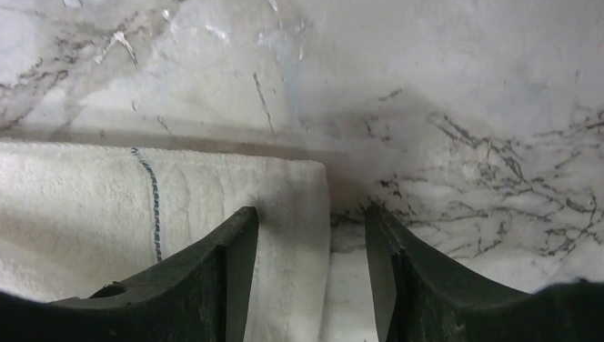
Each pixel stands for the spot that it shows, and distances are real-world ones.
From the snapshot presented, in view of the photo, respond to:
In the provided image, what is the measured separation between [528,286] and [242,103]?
5.22 inches

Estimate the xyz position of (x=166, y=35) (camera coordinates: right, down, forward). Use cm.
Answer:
(-4.6, -4.6, 13.7)

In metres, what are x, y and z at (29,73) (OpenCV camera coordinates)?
(-0.099, -0.036, 0.150)

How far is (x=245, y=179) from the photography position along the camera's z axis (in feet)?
0.491

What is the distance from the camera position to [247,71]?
137 millimetres

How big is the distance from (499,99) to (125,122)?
13.5 centimetres

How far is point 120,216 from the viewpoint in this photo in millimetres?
161

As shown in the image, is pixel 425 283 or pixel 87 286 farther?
pixel 87 286

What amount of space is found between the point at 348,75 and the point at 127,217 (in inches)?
4.03

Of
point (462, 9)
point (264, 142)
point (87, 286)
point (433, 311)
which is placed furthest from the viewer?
point (87, 286)

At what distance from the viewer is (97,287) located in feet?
0.568

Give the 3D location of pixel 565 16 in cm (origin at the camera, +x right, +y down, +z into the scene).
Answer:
(8.2, -4.8, 11.6)

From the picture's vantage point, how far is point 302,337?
17.3 cm

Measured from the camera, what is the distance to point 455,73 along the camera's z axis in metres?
0.127

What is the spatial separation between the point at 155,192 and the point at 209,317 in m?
0.079

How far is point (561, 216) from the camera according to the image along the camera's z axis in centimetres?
13.9

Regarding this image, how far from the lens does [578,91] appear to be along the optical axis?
0.123 metres

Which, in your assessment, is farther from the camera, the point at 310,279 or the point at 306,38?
the point at 310,279

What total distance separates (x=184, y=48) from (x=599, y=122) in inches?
5.67

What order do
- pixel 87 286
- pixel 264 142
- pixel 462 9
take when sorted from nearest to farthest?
1. pixel 462 9
2. pixel 264 142
3. pixel 87 286

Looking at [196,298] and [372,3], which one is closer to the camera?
[196,298]

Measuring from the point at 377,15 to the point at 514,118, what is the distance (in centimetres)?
5.8

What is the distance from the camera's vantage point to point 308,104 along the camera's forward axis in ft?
0.454
